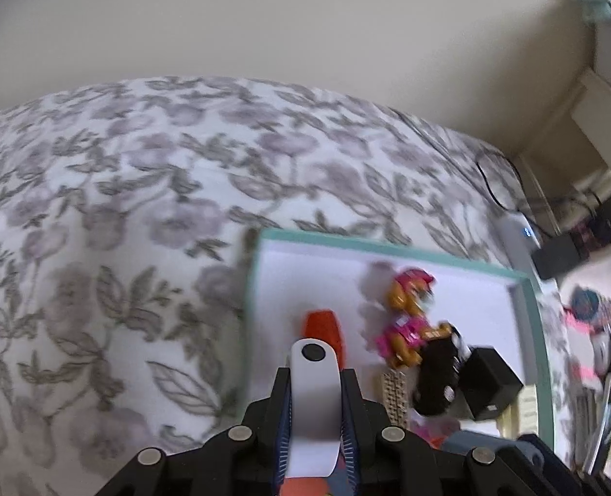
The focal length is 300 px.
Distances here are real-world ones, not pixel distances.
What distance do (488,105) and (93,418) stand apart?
2.275 ft

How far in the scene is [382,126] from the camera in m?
0.395

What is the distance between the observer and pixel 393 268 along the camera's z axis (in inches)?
10.35

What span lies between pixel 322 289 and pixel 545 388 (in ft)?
0.833

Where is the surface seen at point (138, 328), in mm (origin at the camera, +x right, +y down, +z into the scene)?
(-129, 56, 197)

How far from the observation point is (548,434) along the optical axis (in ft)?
0.581

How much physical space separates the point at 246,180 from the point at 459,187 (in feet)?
0.896

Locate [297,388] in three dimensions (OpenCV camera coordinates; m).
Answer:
(-0.003, 0.050, 0.098)

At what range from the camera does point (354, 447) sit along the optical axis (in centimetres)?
6.9

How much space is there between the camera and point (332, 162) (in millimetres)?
327

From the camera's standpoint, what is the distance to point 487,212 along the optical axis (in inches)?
13.76

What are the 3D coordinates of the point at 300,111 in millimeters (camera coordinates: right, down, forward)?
(-7, -185, 375)

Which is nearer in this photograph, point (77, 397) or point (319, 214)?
point (77, 397)

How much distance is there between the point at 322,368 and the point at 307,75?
454mm

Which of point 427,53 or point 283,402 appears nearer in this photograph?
point 283,402

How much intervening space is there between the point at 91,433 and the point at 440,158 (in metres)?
0.502

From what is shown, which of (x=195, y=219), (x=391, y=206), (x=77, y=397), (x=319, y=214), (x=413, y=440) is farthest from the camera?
(x=391, y=206)

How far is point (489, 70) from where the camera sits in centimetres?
37.8

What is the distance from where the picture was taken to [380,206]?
11.87 inches

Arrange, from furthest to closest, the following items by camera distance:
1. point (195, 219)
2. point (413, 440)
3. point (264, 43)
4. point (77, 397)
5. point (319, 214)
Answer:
1. point (264, 43)
2. point (319, 214)
3. point (195, 219)
4. point (77, 397)
5. point (413, 440)

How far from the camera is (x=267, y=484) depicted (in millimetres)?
57

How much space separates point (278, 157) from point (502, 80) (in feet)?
1.432
